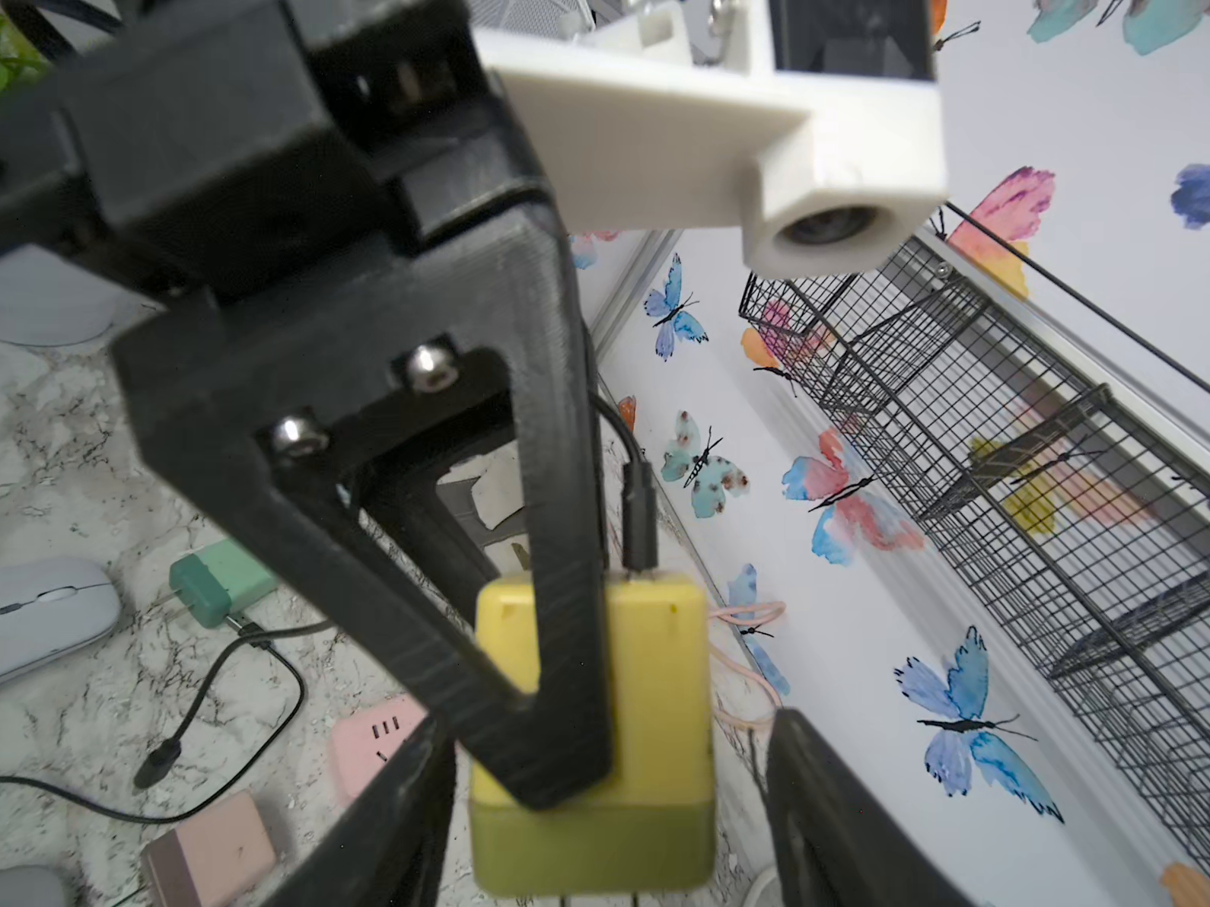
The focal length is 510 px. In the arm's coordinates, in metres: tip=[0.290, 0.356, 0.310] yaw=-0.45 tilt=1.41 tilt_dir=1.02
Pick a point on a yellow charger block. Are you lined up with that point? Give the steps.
Yellow charger block: pixel (627, 838)
Going straight down, the gripper lands at: (601, 744)
Offset right in the image ≈ -0.001 m
Offset up in the image ≈ -0.017 m
Image right, in the arm's axes = (cos(yaw), sin(yaw)) = (cos(-0.45), sin(-0.45)) = (0.900, -0.435)
Image up, in the arm's axes = (-sin(yaw), cos(yaw)) = (0.435, 0.900)
Move = offset right × image right + offset up × image up = -0.001 × (0.900, -0.435) + (-0.017) × (0.435, 0.900) = (-0.008, -0.015) m
New position = tip + move = (0.290, 0.356) + (-0.008, -0.015) = (0.282, 0.341) m
Distance to move = √((-0.008)² + (-0.015)²) = 0.017 m
Lined up (within 0.02 m)? 0.017 < 0.02, so yes
